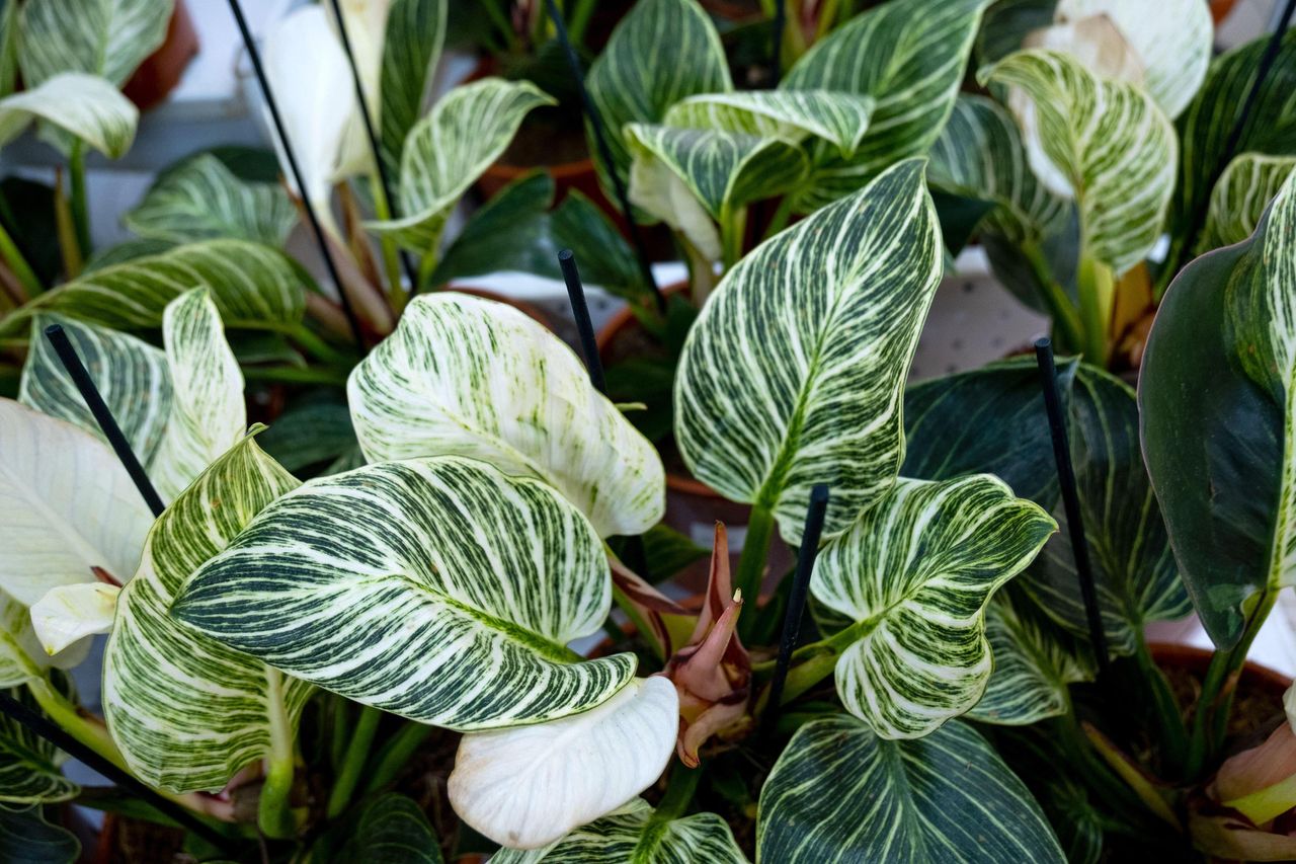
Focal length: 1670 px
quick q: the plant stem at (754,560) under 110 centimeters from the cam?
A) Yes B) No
A
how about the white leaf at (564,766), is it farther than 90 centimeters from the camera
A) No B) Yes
A
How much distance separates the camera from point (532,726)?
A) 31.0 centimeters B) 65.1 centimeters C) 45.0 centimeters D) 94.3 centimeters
B
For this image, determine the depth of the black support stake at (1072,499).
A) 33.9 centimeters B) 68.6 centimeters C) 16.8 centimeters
B
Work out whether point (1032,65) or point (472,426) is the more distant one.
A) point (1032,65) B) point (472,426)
A
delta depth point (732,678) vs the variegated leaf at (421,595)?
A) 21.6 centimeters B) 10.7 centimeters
B
